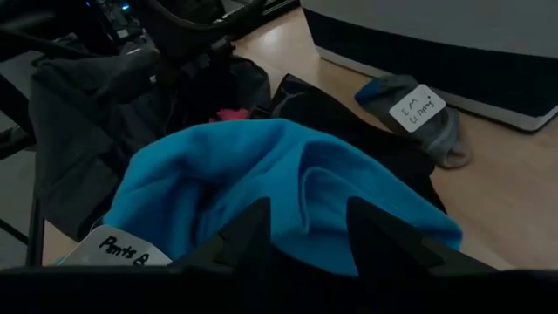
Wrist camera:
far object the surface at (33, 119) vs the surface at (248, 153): surface at (33, 119)
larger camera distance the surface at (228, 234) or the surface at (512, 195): surface at (512, 195)
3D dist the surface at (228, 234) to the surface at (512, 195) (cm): 29.0
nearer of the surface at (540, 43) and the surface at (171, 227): surface at (171, 227)
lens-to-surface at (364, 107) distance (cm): 37.8
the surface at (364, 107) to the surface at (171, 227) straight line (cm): 29.7
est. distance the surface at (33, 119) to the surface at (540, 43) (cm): 51.9
